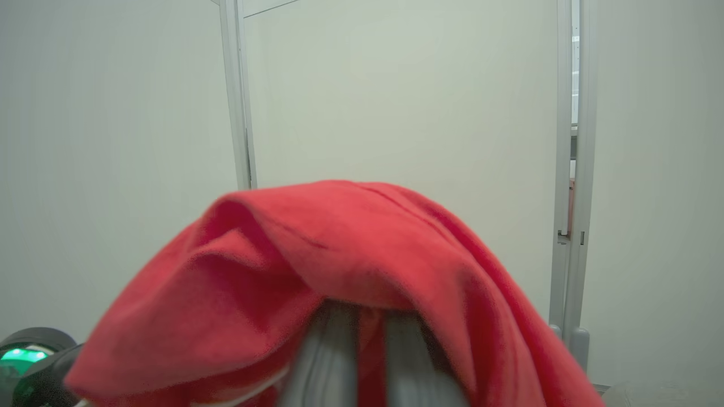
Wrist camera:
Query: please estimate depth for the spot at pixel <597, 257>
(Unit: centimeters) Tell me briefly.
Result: The range from the camera to the spot at pixel <597, 257> is 67 centimetres.
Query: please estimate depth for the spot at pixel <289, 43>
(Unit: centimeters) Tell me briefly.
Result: The range from the camera to the spot at pixel <289, 43> is 90 centimetres.
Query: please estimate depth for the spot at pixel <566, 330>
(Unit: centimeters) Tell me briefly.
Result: The range from the camera to the spot at pixel <566, 330> is 71 centimetres.
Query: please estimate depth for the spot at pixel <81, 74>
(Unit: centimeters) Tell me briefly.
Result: The range from the camera to the spot at pixel <81, 74> is 65 centimetres.
